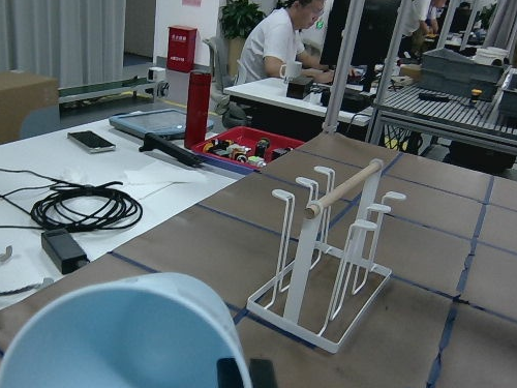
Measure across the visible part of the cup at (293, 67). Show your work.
Actual size ≈ 12.6 cm
Edges: (280, 76), (301, 63)
Apparent size = √((301 − 280)² + (76 − 63)²) = 25 px
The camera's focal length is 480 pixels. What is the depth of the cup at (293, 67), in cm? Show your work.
Distance from the camera = focal length × actual size ÷ apparent size = 480 × 12.6 ÷ 25 = 241.9 cm
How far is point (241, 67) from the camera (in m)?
2.845
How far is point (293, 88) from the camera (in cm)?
220.4
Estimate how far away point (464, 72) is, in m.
2.180
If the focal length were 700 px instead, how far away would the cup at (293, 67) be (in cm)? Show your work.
Distance from the camera = focal length × actual size ÷ apparent size = 700 × 12.6 ÷ 25 = 352.8 cm
